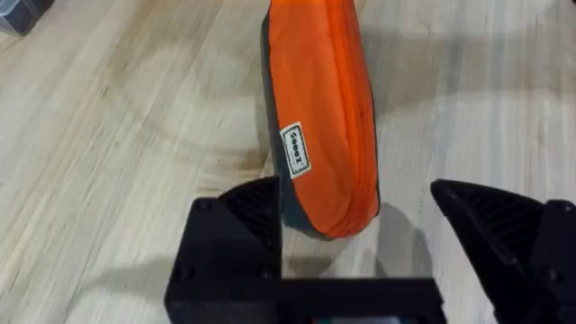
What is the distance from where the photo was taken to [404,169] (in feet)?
0.957

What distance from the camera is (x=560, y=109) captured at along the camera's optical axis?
13.49 inches

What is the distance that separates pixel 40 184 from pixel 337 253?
0.758ft

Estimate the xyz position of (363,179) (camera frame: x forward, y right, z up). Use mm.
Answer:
(197, 47, -9)

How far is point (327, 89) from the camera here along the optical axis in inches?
8.23

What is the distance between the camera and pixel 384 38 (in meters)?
0.339

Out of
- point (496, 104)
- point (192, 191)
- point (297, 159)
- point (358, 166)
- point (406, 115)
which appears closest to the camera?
point (358, 166)

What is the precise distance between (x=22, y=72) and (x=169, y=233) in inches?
7.26

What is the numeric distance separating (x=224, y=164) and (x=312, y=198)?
8.5cm

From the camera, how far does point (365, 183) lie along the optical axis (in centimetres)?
19.8

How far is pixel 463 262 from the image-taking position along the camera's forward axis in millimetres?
272

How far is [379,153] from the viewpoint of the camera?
11.56 inches

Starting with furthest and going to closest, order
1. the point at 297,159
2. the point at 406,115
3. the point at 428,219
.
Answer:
the point at 406,115 > the point at 428,219 > the point at 297,159

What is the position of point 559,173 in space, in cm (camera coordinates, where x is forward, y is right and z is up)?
(31.6, 26.4, -0.8)

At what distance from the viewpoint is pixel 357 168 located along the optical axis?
19.6 centimetres

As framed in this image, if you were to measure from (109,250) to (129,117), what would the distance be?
107 mm

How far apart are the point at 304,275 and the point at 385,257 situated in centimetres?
6.8

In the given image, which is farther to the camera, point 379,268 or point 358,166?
point 379,268

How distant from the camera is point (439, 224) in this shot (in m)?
0.279

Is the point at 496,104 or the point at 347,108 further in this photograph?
the point at 496,104

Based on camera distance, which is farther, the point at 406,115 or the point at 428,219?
the point at 406,115

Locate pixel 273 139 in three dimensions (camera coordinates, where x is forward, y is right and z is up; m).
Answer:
(0.282, -0.011, 0.023)

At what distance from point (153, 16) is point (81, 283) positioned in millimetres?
236
